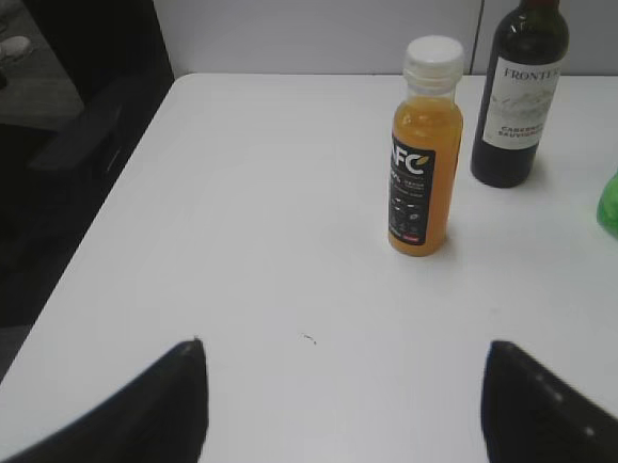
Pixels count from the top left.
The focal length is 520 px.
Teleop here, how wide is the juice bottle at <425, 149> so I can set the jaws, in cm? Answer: 5.0 centimeters
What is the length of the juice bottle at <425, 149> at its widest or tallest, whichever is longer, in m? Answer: 0.187 meters
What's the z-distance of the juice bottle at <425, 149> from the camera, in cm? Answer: 38.2 centimeters
